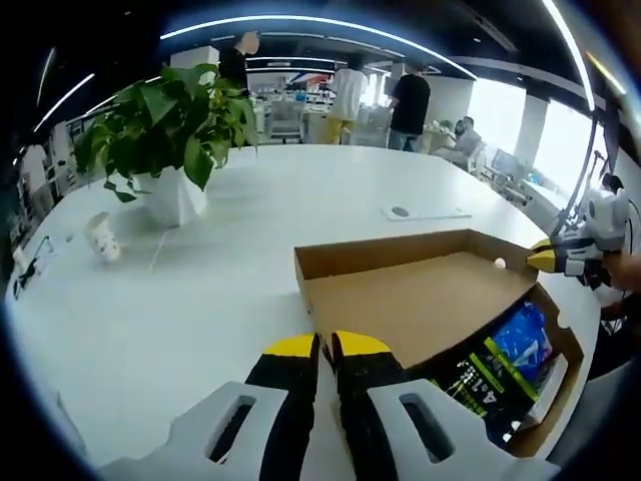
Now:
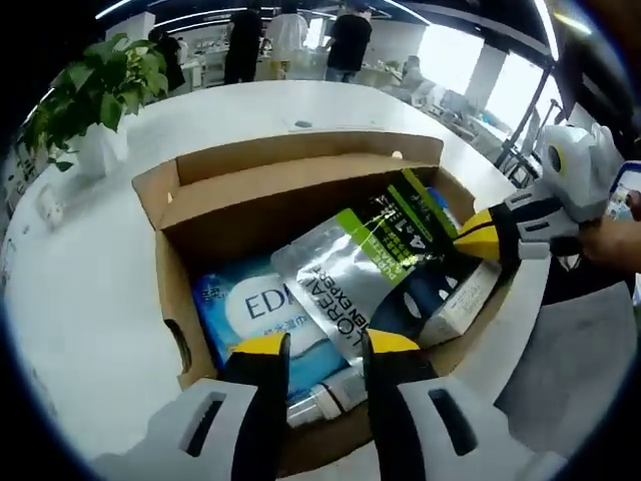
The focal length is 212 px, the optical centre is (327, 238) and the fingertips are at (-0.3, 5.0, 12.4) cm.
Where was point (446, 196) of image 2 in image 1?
[541, 310]
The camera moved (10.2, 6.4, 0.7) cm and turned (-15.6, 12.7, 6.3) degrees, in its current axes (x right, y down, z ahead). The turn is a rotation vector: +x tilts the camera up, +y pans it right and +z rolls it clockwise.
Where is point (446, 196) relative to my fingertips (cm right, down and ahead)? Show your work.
Match in image 1: (541, 310)
Lens distortion: too large to triangulate
Depth by eye ≈ 22.7 cm
Right of the camera ≈ 14.6 cm
Down from the camera ≈ -5.1 cm
From the fingertips = (right, down, depth) - fingertips = (14.6, -5.1, 22.7) - (-0.3, 5.0, 12.4) = (14.9, -10.1, 10.3) cm
If I closed now, would that point be between the fingertips? no
